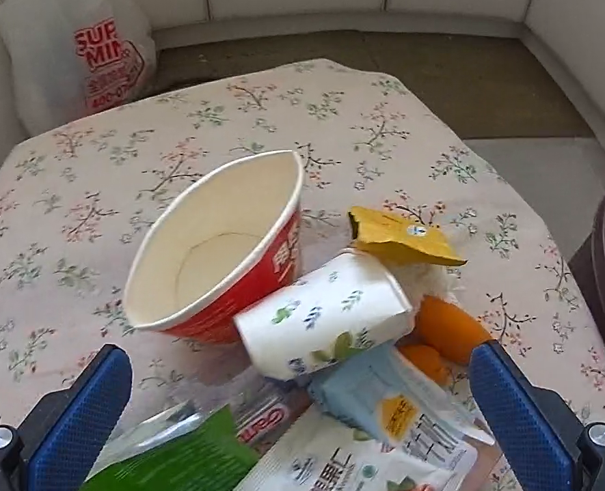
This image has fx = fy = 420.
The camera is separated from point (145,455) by 17.3 cm.
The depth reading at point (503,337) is 29.2 cm.
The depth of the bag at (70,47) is 60.9 cm.
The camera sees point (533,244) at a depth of 33.7 cm.
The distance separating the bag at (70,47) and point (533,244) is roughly 76.4 cm.
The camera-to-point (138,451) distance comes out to 17.2 cm.
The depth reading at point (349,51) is 91.4 cm.
